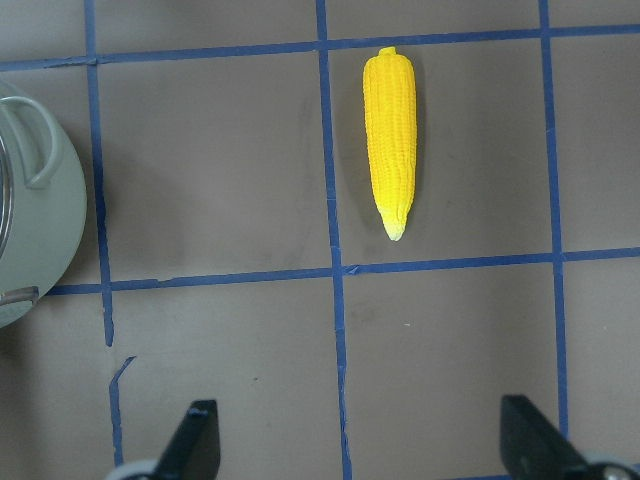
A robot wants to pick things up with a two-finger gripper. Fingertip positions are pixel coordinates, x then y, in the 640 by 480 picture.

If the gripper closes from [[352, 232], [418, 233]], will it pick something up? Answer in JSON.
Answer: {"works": false, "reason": "off_balance"}

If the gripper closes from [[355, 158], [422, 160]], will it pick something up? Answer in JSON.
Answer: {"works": true}

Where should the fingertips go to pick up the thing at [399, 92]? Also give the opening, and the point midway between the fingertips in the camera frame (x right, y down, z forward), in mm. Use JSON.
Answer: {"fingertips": [[355, 147], [422, 146]], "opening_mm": 69, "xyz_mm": [69, -97, 475]}

